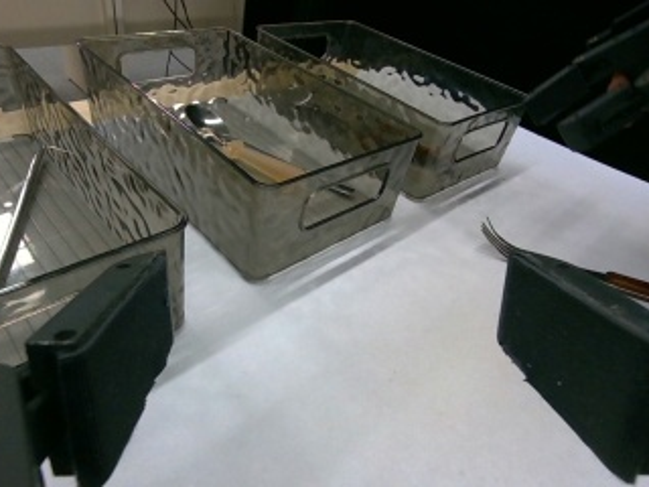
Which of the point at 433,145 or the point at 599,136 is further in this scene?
the point at 433,145

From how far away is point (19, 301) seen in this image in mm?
160

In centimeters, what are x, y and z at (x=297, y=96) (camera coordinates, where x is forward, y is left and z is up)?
(41.4, 2.6, 13.9)

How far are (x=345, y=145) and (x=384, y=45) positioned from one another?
0.748ft

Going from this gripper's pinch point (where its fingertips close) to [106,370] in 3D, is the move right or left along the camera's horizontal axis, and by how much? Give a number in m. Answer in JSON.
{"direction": "left", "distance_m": 0.037}

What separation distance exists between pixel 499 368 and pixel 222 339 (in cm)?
16.7

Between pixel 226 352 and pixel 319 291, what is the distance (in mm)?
77

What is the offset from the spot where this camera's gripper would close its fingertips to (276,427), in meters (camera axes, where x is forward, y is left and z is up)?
(0.102, 0.027, -0.083)

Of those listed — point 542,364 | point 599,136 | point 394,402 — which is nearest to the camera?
point 542,364

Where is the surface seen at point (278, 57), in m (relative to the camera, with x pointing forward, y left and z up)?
(0.413, 0.044, 0.175)

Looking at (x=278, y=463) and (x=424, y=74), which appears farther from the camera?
(x=424, y=74)

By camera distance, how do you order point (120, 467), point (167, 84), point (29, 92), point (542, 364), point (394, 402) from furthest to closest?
point (167, 84), point (29, 92), point (394, 402), point (120, 467), point (542, 364)

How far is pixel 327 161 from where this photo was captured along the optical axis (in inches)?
16.18

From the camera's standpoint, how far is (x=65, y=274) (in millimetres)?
168

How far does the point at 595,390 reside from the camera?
0.076 metres

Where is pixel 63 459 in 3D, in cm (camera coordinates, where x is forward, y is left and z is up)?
(6.4, 3.9, -3.3)

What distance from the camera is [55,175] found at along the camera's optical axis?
0.327m

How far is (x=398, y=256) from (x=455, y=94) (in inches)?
10.09

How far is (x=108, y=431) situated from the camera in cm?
6.6

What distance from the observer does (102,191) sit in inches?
10.84

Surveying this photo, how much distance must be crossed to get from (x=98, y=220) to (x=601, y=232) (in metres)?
0.429

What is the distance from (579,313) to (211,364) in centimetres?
19.6

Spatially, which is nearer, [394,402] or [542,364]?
[542,364]

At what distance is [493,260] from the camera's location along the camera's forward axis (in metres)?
0.355

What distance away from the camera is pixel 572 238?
40.0cm

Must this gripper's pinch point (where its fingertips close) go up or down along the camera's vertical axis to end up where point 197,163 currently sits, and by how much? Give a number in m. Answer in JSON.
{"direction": "up", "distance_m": 0.059}

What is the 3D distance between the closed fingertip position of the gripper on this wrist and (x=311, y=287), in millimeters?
182
